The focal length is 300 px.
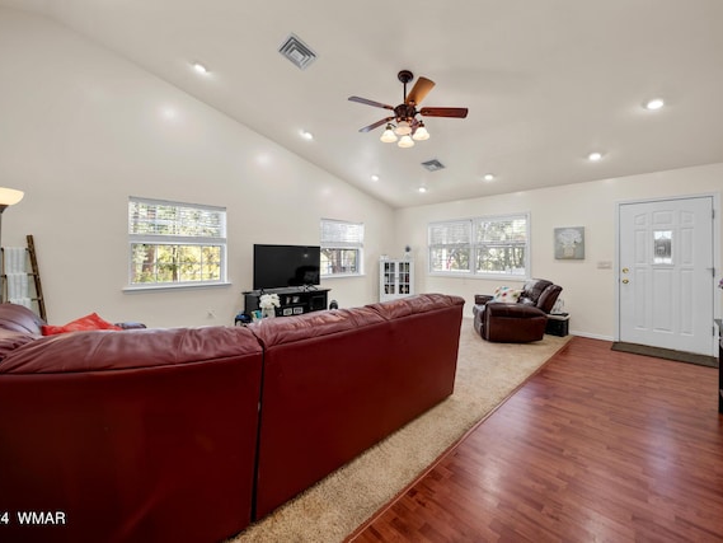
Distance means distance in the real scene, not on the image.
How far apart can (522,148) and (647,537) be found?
13.5ft

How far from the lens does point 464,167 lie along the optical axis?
4.88 meters

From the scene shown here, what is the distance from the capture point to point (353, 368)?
1.70m

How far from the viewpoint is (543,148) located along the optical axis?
13.2 feet

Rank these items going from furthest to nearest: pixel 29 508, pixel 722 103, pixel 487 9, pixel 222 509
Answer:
pixel 722 103 → pixel 487 9 → pixel 222 509 → pixel 29 508

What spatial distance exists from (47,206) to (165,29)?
227 centimetres

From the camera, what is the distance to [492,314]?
438 cm

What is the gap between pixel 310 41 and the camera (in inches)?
118

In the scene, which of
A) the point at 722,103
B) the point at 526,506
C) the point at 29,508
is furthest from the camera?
the point at 722,103

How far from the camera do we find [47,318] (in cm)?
339

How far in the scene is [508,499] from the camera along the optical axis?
1596 mm

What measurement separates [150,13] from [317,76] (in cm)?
168

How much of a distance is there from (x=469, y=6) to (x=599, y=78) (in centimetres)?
145

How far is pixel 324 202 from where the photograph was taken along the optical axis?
19.4 feet

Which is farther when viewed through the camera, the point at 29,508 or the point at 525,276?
the point at 525,276

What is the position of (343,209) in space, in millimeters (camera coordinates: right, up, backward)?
(-356, 1280, -6272)

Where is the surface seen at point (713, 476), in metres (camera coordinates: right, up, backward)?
(2.05, -1.19, -1.73)

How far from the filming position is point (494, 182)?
17.2 ft

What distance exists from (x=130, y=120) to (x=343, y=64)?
9.00 ft

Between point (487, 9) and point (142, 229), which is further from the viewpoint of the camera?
point (142, 229)

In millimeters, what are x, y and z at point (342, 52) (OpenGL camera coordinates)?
(-186, 2188, -3056)

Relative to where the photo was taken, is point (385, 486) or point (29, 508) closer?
point (29, 508)

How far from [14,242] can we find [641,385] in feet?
21.3
